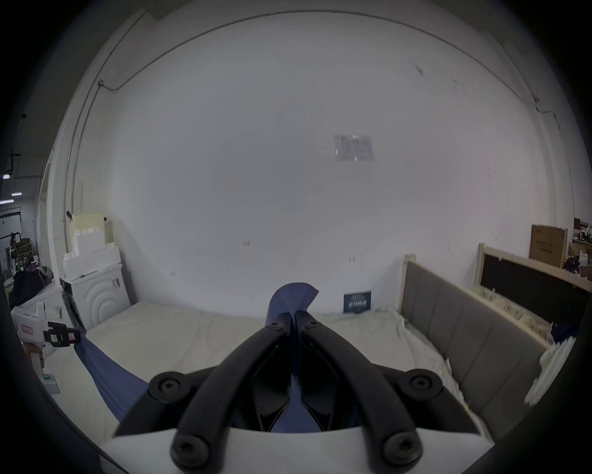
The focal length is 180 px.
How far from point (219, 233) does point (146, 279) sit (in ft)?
2.985

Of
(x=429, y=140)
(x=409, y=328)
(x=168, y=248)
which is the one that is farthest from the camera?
(x=168, y=248)

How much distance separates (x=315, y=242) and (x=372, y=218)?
358 mm

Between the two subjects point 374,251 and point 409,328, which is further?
point 374,251

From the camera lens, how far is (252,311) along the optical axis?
3.479 feet

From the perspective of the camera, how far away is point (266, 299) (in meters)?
1.045

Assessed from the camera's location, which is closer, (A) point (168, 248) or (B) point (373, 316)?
(B) point (373, 316)

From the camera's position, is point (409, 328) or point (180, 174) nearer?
point (409, 328)

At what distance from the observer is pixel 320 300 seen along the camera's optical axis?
1027mm

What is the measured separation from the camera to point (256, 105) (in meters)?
0.892

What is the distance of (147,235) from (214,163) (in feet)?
2.642

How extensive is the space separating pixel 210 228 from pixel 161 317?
2.429ft

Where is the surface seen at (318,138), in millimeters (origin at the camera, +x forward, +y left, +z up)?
(909, -127, 576)

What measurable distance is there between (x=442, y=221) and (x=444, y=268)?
0.340m

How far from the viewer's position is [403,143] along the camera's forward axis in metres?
0.872

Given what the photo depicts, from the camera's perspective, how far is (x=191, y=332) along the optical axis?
31.28 inches

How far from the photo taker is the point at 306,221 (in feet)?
3.203

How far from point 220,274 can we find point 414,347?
44.83 inches

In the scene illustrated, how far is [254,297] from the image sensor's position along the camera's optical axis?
3.442 ft

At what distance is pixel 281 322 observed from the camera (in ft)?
0.303

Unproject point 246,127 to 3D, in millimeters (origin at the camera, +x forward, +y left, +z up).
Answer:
(919, 310, 675)

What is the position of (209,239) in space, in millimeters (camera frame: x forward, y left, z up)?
(1024, 551, -14)

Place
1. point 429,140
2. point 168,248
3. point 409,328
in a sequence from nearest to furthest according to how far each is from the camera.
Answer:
point 409,328 → point 429,140 → point 168,248
